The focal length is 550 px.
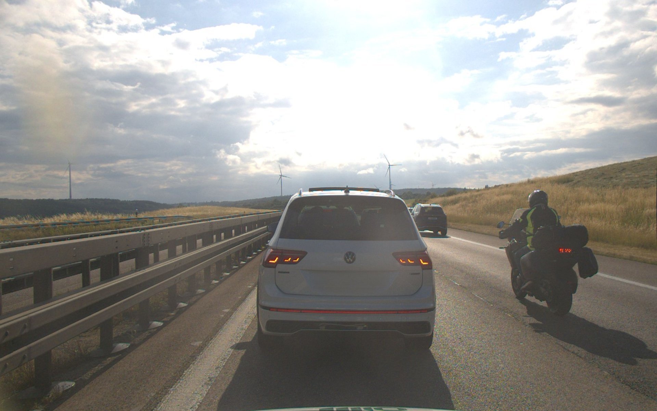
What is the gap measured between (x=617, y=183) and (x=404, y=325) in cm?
5961

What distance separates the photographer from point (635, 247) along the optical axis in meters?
21.6

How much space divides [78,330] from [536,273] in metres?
6.04

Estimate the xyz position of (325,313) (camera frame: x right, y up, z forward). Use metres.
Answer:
(-0.08, -1.00, 5.19)

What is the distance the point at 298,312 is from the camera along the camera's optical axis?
5007 millimetres

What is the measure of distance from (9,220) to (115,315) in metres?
28.0

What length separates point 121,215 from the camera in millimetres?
45473

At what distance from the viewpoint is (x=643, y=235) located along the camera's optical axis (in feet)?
72.6

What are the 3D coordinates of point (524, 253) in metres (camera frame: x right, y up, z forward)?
(2.92, -0.75, 8.46)

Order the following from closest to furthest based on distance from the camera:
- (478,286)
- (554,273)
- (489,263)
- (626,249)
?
(554,273) < (478,286) < (489,263) < (626,249)

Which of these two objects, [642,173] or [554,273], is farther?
[642,173]

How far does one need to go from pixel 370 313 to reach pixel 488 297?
4756mm

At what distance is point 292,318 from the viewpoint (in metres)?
5.00

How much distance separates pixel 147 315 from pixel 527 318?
16.9 feet

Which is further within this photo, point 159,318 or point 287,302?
point 159,318

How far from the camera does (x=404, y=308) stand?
16.5 feet

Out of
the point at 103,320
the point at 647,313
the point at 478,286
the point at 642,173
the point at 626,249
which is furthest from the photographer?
the point at 642,173

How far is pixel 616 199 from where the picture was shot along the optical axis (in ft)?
138

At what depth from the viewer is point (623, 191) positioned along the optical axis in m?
47.6

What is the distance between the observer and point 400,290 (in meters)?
5.05

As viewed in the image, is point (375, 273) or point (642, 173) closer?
point (375, 273)

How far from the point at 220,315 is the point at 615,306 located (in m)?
6.03

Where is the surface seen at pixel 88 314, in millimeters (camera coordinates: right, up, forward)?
(-2143, -931, 4824)
